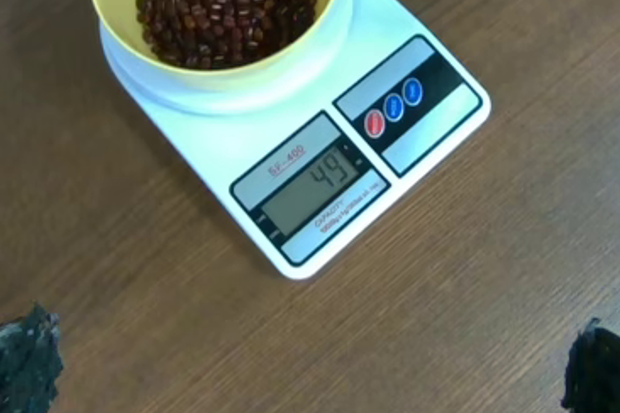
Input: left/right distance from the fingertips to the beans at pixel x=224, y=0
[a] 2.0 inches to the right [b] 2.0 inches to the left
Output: b
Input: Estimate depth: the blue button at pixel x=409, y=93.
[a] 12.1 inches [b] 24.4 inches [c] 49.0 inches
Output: a
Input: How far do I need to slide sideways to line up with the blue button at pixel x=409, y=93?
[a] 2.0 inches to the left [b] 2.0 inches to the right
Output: b
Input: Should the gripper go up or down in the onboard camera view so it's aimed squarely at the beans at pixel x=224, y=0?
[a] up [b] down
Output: a
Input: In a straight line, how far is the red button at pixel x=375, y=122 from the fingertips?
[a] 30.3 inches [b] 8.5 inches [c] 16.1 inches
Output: b
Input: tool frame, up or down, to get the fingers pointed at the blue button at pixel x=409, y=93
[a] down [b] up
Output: a
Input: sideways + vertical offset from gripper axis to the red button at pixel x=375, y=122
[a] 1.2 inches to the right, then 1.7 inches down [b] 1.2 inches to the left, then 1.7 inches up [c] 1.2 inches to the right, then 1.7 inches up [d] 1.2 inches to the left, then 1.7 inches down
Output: a
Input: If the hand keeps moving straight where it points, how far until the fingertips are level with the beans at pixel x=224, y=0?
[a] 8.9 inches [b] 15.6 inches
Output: a
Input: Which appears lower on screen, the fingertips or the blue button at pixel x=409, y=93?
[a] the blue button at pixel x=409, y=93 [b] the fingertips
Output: b
